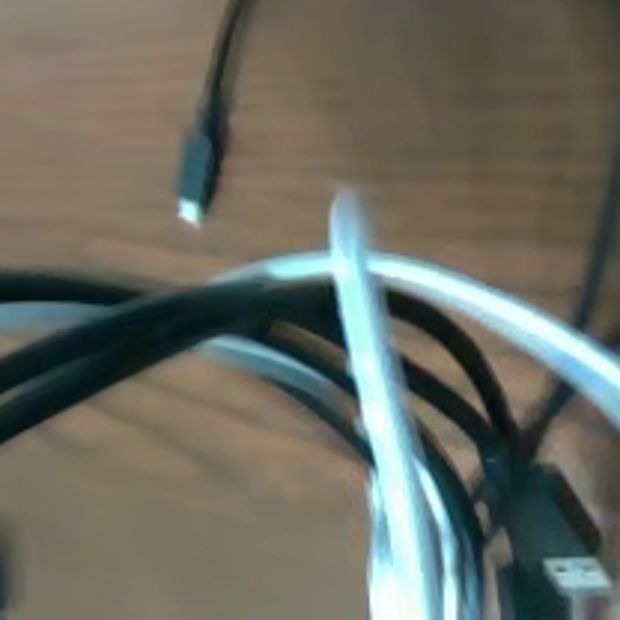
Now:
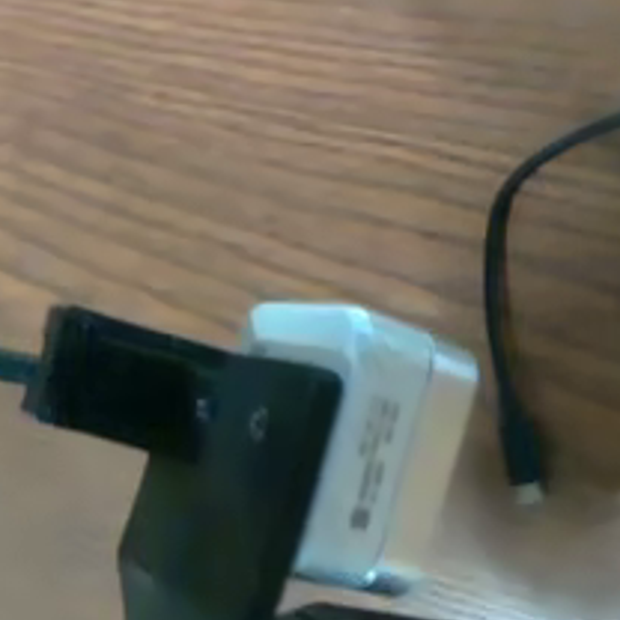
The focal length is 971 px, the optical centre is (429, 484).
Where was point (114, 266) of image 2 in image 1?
[187, 386]
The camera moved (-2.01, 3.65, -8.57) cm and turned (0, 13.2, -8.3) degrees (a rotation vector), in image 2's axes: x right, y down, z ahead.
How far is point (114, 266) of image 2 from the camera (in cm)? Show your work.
Match in image 1: (187, 386)
Lens distortion: small
Without the rotation = (187, 386) rotated by (0, -13.2, 8.3) degrees = (-50, 323)
Parallax in x = -50 − 114 = -164 px
Pixels from centre = -50 − 429 = -479 px
Depth = (focal length × move right − pixels from centre × move ahead) / parallax = (971 × (-2.01) − (-479) × (-8.57)) / (-164) = (-1951.71 − 4105.03) / (-164) = -6056.74 / (-164) = 36.9 cm
